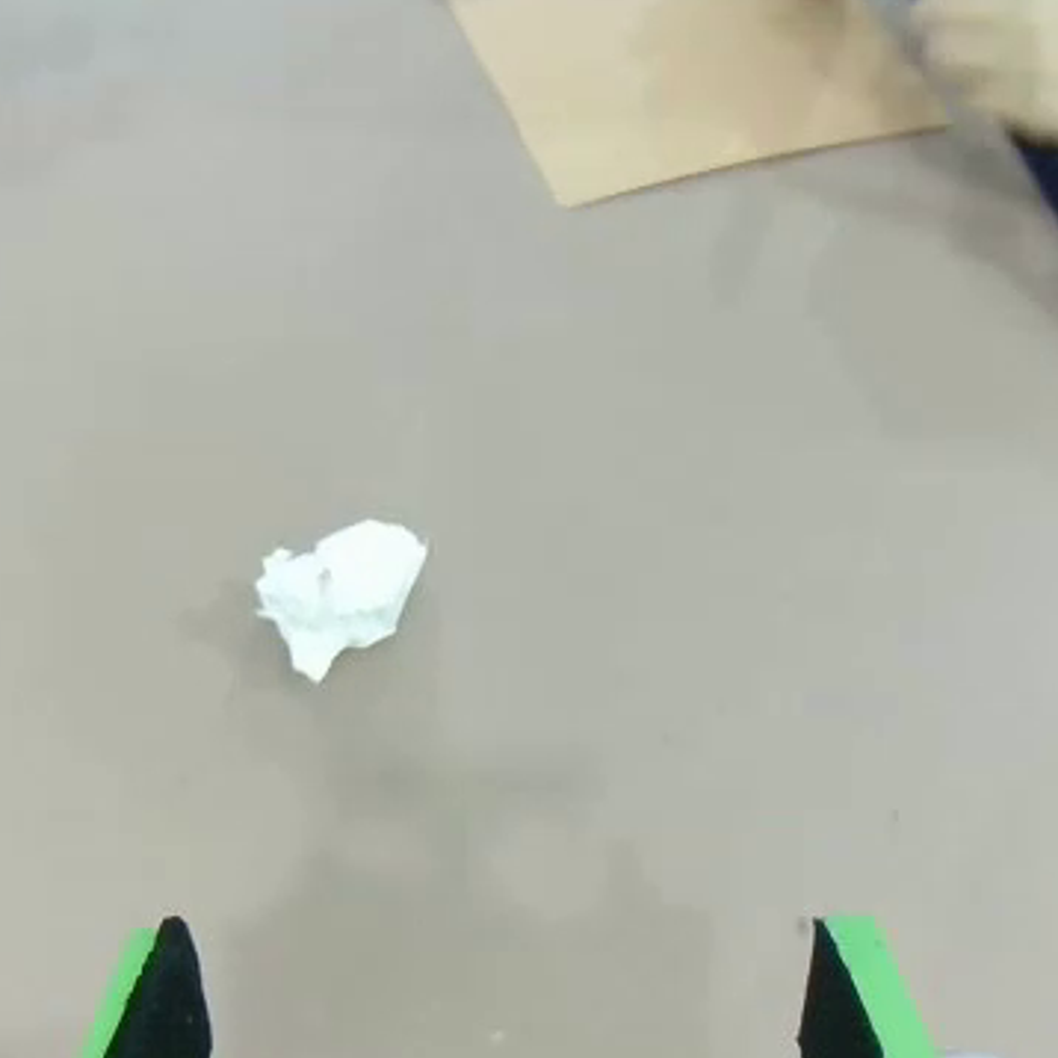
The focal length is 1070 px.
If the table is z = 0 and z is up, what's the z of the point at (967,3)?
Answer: about 9.3 cm
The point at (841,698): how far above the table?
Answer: about 0.0 cm
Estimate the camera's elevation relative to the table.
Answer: about 36.0 cm
